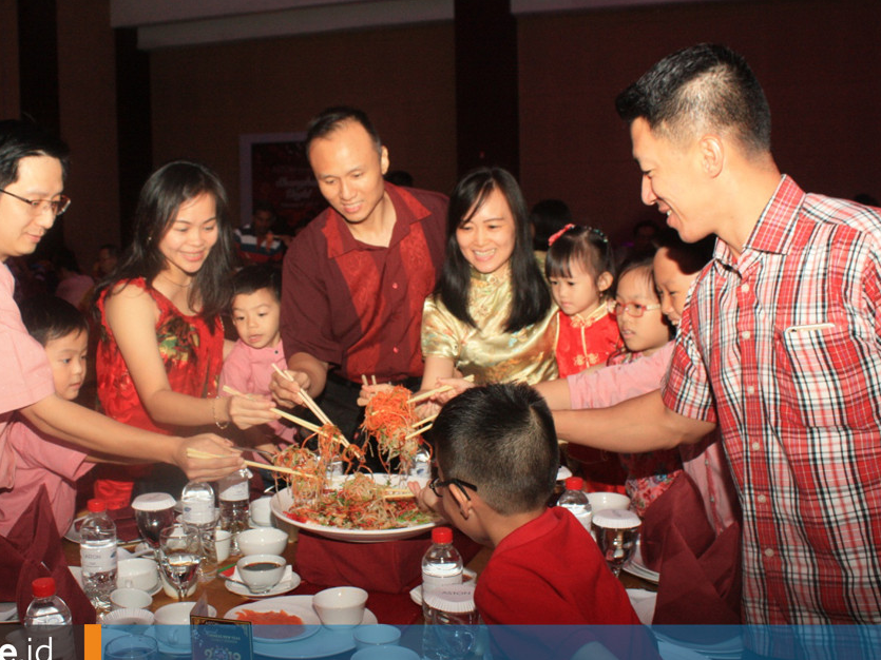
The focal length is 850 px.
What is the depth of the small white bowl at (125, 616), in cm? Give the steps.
Endpoints: (102, 616), (154, 616)
Real size ≈ 9.9 cm
Size in pixels = 154 - 102 = 52 px
Distance from the camera = focal length · real size / size in pixels = 850 · 9.9 / 52 = 161.8 cm
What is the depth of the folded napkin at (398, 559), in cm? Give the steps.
Endpoints: (296, 546), (480, 548)
Real size ≈ 38.5 cm
Size in pixels = √((480 - 296)² + (548 - 546)²) = 184 px
Distance from the camera = focal length · real size / size in pixels = 850 · 38.5 / 184 = 177.9 cm
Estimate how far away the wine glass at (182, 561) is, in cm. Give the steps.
Endpoints: (179, 522), (179, 600)
Real size ≈ 16.0 cm
Size in pixels = 600 - 522 = 78 px
Distance from the camera = focal length · real size / size in pixels = 850 · 16.0 / 78 = 174.4 cm
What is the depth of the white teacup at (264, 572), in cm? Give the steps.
Endpoints: (236, 569), (285, 569)
Real size ≈ 10.2 cm
Size in pixels = 285 - 236 = 49 px
Distance from the camera = focal length · real size / size in pixels = 850 · 10.2 / 49 = 176.9 cm
